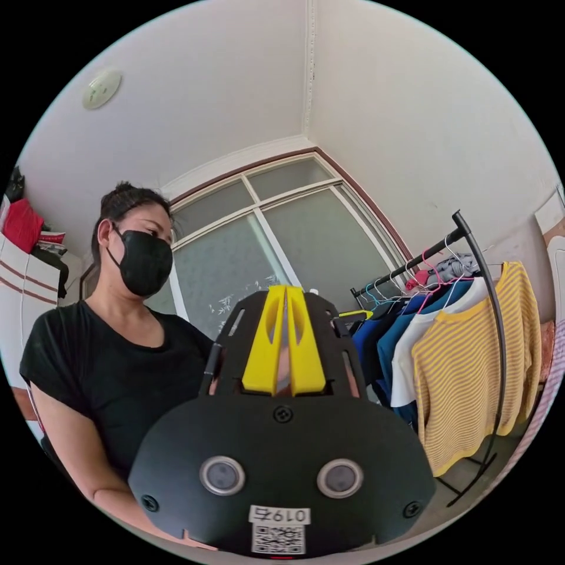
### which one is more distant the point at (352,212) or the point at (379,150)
the point at (352,212)

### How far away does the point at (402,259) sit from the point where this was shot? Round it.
5 ft

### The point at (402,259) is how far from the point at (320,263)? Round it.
3 ft

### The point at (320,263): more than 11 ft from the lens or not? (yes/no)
no

